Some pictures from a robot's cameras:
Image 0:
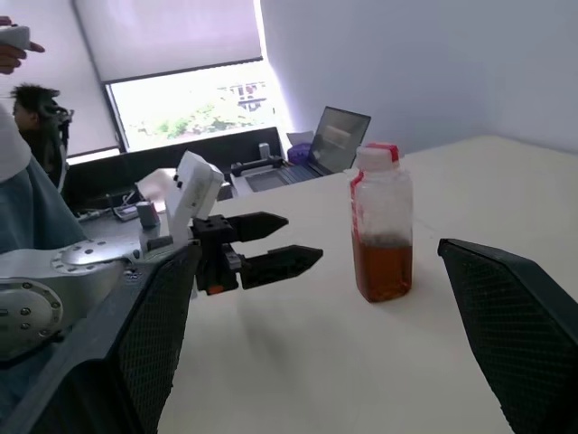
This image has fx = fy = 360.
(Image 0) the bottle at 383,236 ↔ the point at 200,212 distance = 17.6 cm
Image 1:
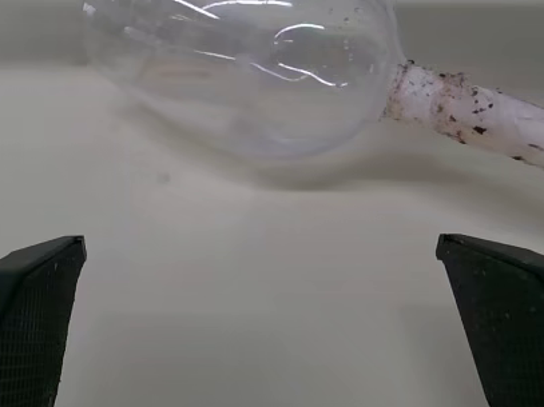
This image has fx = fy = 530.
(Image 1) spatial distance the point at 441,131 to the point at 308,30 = 4.9 cm
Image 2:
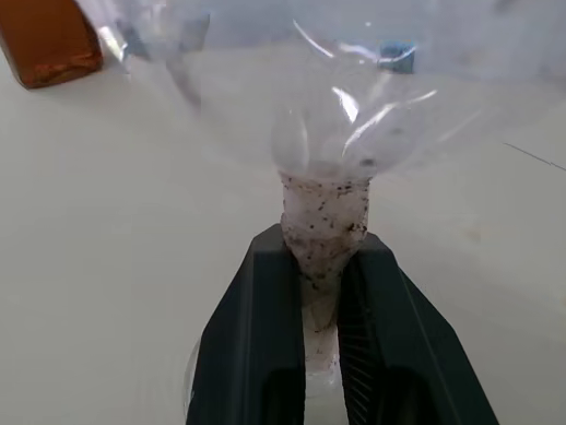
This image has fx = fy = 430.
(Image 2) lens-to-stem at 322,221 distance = 7.3 cm
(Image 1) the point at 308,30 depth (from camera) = 15.3 cm
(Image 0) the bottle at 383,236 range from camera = 34.7 cm
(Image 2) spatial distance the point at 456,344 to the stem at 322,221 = 2.7 cm
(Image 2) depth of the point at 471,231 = 18.4 cm
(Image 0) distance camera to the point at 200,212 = 28.8 cm
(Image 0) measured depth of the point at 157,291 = 7.3 cm
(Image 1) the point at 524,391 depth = 8.2 cm
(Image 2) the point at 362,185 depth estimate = 7.1 cm
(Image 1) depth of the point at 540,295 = 7.7 cm
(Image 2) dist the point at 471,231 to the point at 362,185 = 13.1 cm
